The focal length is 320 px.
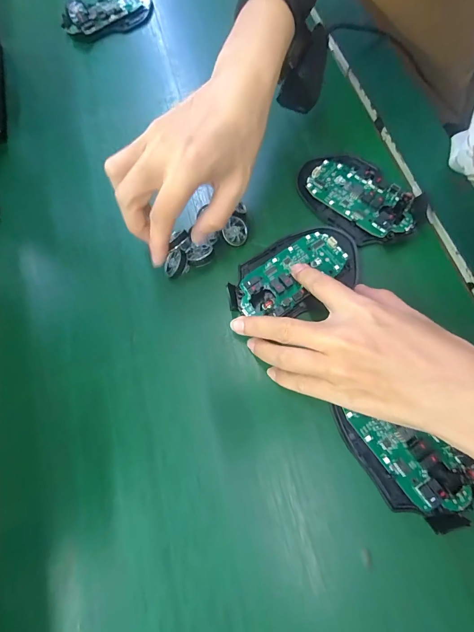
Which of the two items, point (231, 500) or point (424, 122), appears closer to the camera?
point (231, 500)

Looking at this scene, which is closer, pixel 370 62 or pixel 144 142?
pixel 144 142

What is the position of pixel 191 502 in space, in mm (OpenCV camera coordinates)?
(-36, 146, 248)

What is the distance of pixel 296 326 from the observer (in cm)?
21.0

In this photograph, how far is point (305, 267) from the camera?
0.250 m

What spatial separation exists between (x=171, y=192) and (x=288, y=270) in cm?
11.2

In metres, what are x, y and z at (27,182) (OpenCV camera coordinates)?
(-0.229, -0.146, 0.347)

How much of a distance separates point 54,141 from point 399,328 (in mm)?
410

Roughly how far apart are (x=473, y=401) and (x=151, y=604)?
24.0 centimetres

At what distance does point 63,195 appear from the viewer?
343mm

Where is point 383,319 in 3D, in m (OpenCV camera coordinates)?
(0.087, 0.002, 0.189)

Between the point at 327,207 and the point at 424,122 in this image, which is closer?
the point at 327,207

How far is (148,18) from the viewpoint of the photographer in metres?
0.410

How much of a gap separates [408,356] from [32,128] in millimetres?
453

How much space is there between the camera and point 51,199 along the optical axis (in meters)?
0.340

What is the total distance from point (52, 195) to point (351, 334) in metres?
0.337

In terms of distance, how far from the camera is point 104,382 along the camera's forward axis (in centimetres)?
26.8

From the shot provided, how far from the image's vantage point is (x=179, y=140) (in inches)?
8.25

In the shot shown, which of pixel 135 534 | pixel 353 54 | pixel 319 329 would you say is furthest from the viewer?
pixel 353 54

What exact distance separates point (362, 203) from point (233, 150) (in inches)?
5.23

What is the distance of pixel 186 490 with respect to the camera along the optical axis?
0.252m

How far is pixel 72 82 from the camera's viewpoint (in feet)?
1.279

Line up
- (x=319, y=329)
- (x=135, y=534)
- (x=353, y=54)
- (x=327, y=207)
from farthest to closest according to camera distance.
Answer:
(x=353, y=54), (x=327, y=207), (x=135, y=534), (x=319, y=329)
